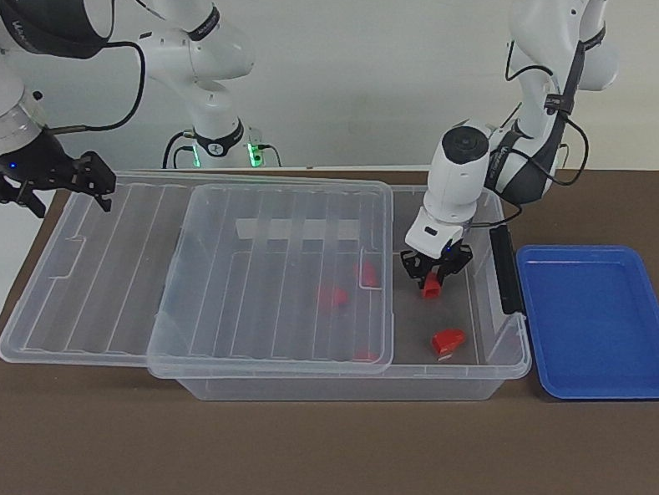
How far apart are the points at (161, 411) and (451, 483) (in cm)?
50.9
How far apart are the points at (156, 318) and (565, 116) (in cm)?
70.3
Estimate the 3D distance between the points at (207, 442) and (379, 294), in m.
0.384
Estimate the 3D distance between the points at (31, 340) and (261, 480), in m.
0.409
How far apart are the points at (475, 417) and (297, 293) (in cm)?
37.9
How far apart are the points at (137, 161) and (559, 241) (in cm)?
163.3
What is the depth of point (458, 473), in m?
0.842
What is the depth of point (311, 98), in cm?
180.6
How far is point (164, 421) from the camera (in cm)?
88.1
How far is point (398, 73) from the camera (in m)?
1.743
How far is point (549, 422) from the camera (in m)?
0.896
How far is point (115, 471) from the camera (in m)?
0.834
